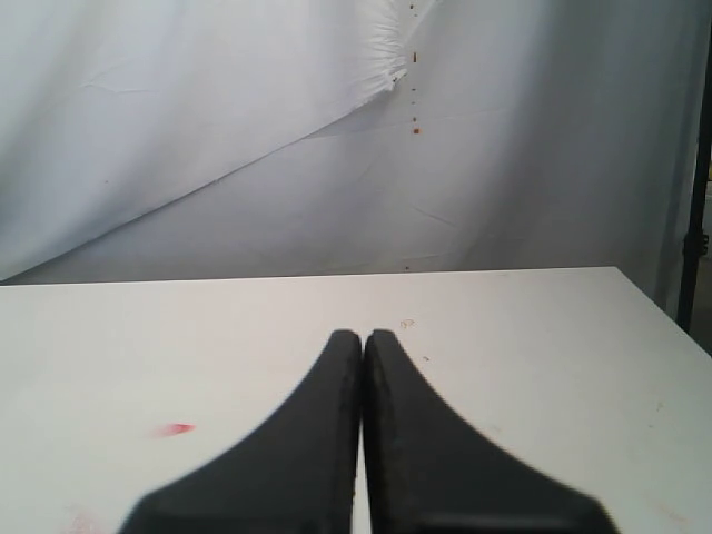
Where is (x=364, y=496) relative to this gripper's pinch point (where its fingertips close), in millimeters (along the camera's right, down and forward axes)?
(5, 147, 277)

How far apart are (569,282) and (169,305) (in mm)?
500

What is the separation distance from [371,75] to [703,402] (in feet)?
2.294

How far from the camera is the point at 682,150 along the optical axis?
101.1 centimetres

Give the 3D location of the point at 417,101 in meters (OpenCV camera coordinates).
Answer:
(0.112, -0.258, 0.982)

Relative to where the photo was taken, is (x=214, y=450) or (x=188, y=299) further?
(x=188, y=299)

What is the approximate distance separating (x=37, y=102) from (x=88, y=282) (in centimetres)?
33.4

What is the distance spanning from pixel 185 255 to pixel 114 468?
0.647 meters

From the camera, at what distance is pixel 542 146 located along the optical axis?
3.336 ft

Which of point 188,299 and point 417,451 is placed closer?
point 417,451

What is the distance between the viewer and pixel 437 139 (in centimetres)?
100.5

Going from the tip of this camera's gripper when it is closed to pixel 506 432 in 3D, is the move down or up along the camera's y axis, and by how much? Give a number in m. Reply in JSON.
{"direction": "down", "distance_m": 0.118}

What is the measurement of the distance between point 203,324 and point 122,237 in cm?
47.7

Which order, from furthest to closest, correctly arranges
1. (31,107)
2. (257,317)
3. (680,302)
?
(680,302) > (31,107) > (257,317)

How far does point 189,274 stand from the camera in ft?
3.445

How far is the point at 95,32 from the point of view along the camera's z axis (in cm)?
87.7

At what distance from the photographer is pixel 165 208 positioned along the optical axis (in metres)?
0.998

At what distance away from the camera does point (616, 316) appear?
0.621 m

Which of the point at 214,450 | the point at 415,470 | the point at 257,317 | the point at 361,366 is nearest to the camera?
the point at 415,470

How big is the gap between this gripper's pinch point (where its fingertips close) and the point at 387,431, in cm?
4.5

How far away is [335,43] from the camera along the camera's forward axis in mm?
932

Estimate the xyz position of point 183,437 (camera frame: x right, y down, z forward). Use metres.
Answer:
(-0.141, 0.157, 0.452)

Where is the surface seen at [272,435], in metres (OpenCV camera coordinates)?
(-0.011, 0.025, 0.074)

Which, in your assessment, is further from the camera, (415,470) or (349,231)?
(349,231)

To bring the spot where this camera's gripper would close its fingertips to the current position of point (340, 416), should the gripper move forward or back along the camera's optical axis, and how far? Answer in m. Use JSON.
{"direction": "back", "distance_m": 0.040}

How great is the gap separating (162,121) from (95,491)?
2.220 feet

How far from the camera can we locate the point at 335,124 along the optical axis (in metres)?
0.978
